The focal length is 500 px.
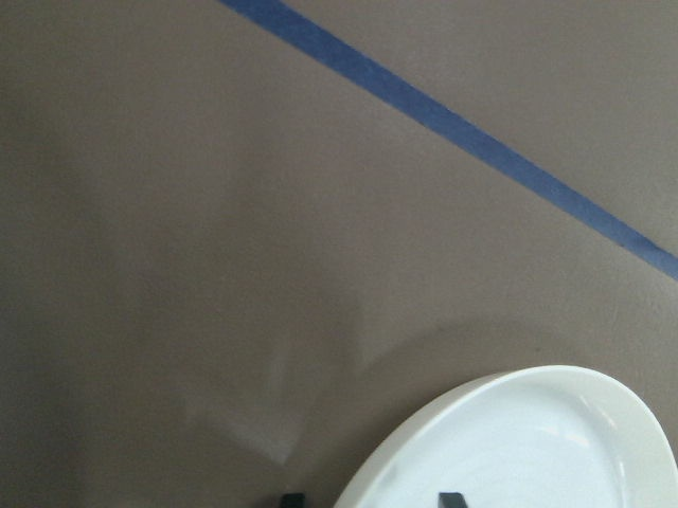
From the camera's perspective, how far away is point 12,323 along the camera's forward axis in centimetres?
11.9

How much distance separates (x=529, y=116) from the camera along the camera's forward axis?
0.603 ft

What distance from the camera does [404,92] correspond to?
160mm

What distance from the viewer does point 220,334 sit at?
5.52 inches

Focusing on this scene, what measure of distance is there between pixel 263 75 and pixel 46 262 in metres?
0.074

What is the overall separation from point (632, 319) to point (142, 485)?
20.3 cm

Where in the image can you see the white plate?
(530, 445)

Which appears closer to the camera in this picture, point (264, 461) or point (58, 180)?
point (58, 180)

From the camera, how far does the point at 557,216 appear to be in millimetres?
195

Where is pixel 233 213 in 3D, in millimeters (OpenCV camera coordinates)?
(-29, -14, 137)

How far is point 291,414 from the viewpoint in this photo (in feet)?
0.496

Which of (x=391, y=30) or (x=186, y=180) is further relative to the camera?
(x=391, y=30)

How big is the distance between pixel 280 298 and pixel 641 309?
0.169 m

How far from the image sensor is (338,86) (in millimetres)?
148

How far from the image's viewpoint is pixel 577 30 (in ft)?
0.630

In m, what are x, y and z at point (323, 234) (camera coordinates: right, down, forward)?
(-0.005, -0.009, 0.148)

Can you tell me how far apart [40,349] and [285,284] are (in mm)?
64
